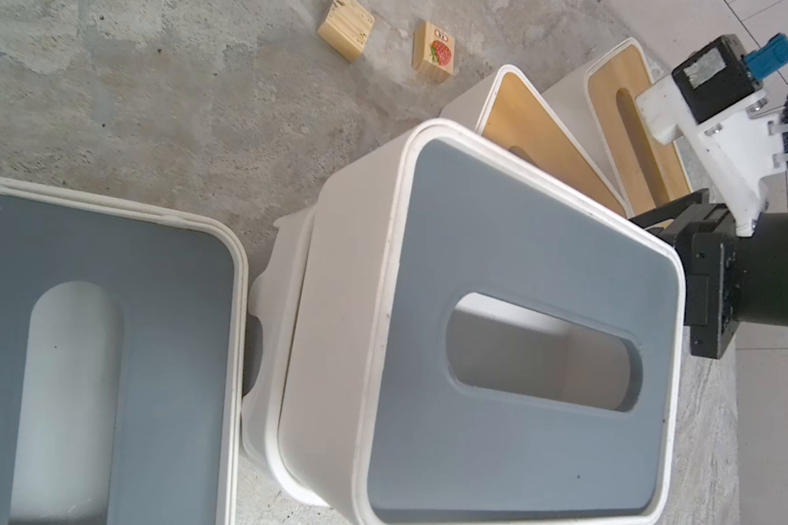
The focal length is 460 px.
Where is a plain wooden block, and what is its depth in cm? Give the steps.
Location: (348, 23)
Edges: (336, 49), (359, 3)
Span in pixels = sqrt((359 - 336)^2 + (49 - 3)^2) = 51 px
Real span: about 3.3 cm
Distance = focal length * real span / span in pixels = 460 * 3.3 / 51 = 29.8 cm
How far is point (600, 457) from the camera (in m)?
0.185
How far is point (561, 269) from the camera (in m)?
0.176
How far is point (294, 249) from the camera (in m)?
0.185
